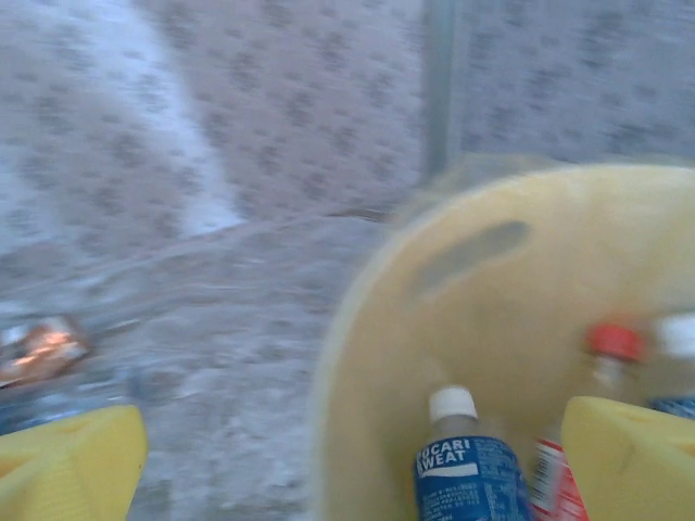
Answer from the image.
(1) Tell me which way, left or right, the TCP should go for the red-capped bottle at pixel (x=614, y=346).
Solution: right
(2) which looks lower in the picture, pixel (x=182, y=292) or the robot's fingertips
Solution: the robot's fingertips
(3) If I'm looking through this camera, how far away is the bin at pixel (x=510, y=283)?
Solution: 0.261 m
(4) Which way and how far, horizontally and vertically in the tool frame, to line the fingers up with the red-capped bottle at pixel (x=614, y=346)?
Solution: right: 0.168 m and down: 0.091 m
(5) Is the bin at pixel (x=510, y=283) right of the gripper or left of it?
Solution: right
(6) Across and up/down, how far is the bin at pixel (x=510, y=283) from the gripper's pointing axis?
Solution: right: 0.099 m and down: 0.052 m
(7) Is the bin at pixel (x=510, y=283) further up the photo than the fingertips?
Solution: yes
